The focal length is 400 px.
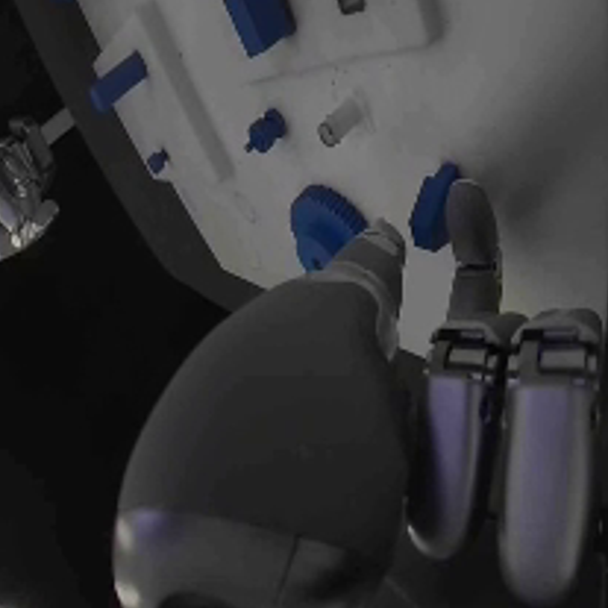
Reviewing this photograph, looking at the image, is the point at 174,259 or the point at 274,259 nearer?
the point at 274,259

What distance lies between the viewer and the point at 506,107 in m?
0.104

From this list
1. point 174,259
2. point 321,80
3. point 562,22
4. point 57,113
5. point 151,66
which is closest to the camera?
point 562,22

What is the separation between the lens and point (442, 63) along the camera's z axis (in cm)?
11.1

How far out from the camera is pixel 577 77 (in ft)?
0.268

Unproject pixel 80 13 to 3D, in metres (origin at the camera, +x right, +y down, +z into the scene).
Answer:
(-0.224, -0.211, 0.319)

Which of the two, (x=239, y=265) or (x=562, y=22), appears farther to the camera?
(x=239, y=265)

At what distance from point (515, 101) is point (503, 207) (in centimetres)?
3.6

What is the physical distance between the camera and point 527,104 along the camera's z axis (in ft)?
0.321

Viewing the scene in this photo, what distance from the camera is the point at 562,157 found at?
0.099 metres

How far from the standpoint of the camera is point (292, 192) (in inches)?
9.31

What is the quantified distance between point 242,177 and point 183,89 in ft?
0.203

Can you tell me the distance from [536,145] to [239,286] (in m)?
0.395

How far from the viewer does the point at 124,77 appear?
0.230m

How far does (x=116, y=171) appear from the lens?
0.593m

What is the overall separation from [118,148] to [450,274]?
1.571 ft

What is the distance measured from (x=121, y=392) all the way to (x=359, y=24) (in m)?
1.188

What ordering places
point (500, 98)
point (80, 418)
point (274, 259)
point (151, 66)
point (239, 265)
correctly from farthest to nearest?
point (80, 418)
point (239, 265)
point (274, 259)
point (151, 66)
point (500, 98)

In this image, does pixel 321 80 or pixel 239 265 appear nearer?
pixel 321 80

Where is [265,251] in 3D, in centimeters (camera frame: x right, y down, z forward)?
(-3.1, -3.4, 32.7)

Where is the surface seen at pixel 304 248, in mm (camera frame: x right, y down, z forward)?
(0, -25, 223)

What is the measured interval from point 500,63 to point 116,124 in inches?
18.07

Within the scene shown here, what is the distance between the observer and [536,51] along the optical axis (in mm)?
86
